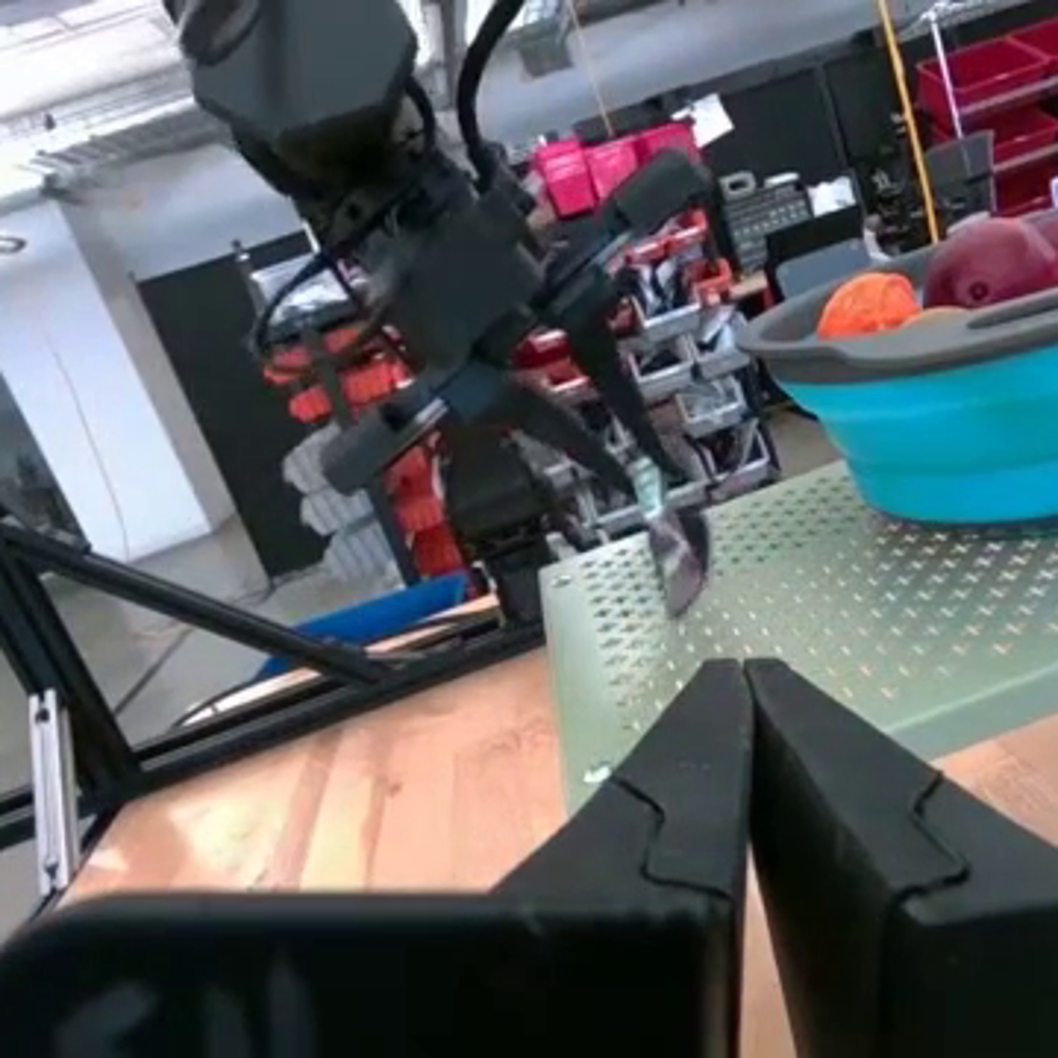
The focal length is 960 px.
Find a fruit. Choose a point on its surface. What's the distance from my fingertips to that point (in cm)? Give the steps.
Where the fingertips would meet: pixel (737, 699), depth ≈ 10.9 cm
Fruit: pixel (997, 260), depth ≈ 31.7 cm
Forward = object depth - fingertip depth = 31.7 - 10.9 = 20.8 cm
Right of the fingertips ≈ 10.7 cm
Down from the fingertips ≈ -11.1 cm
Distance = √(forward² + right² + down²) = √(20.8² + 10.7² + (-11.1)²) = 25.9 cm
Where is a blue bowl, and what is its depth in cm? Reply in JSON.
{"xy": [1035, 409], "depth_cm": 26.1}
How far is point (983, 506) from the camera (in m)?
0.296
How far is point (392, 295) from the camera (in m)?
0.324
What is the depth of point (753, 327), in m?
0.362
